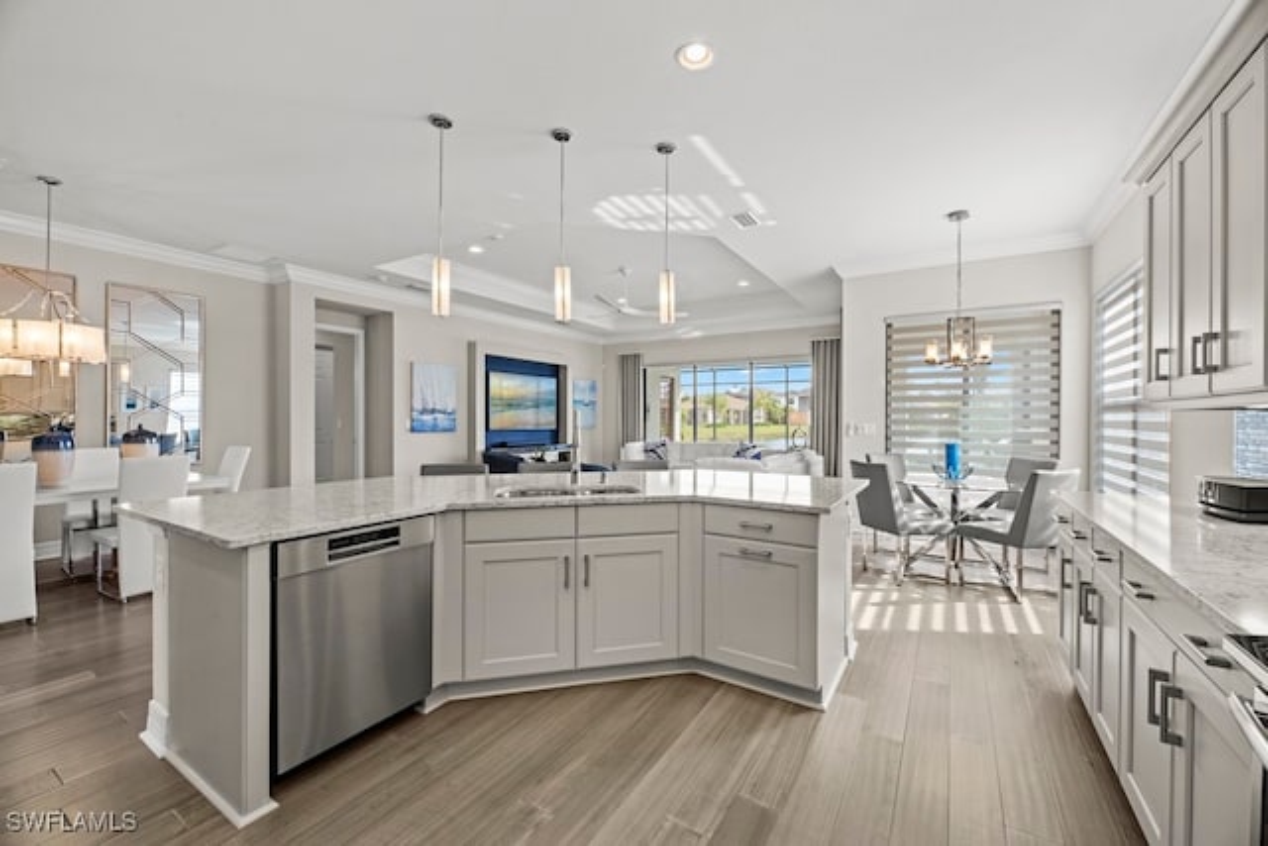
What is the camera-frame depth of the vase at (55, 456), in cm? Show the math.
Edges: (52, 426), (52, 487)
Actual span across the line of sight ~ 38.1 cm
Span in pixels = 487 - 426 = 61 px
Focal length ~ 580 px
Distance from the camera = focal length * actual span / span in pixels = 580 * 38.1 / 61 = 362.3 cm
